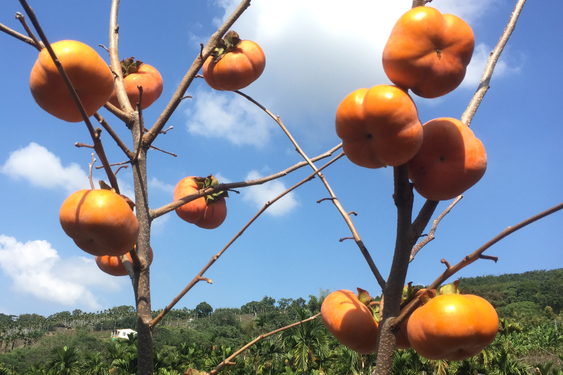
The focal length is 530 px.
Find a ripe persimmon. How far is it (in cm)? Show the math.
Location: (428, 52)
Endpoints: (391, 80), (466, 23)
Span in pixels = √((466 − 391)² + (80 − 23)²) = 94 px
Physical span ≈ 8.2 cm
Depth = focal length × physical span / span in pixels = 530 × 8.2 / 94 = 46.2 cm
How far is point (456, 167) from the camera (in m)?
0.449
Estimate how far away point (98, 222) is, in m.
0.499
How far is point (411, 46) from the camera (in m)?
0.451
